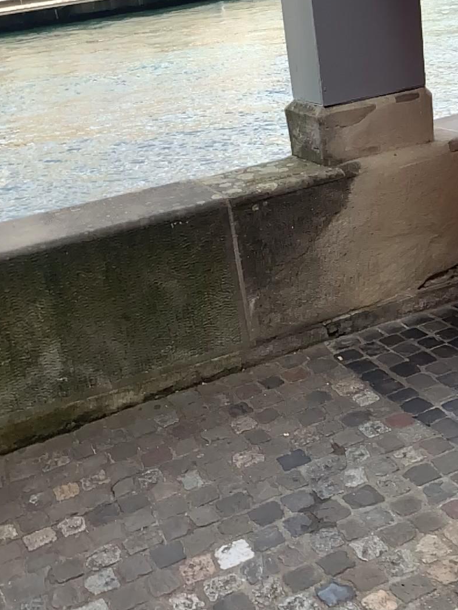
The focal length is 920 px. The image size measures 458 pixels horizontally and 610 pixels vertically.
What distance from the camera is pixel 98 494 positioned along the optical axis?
296 cm

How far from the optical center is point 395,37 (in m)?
3.52

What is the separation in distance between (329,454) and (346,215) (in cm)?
107

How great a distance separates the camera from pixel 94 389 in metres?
3.41

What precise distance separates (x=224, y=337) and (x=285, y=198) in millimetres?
581

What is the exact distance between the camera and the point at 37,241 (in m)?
3.24

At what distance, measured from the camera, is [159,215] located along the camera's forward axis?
336cm

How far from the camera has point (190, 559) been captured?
2559 millimetres

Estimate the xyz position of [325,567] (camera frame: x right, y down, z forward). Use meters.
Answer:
(0.25, 0.68, 2.42)

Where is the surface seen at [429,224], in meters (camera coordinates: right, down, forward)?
(0.82, -0.33, 3.74)

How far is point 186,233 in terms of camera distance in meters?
3.37

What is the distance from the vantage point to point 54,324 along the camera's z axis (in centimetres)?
329

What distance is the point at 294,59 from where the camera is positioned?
11.4 feet

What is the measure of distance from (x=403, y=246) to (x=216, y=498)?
4.71ft

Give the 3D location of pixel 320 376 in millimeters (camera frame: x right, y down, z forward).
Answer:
(340, 265, 3417)
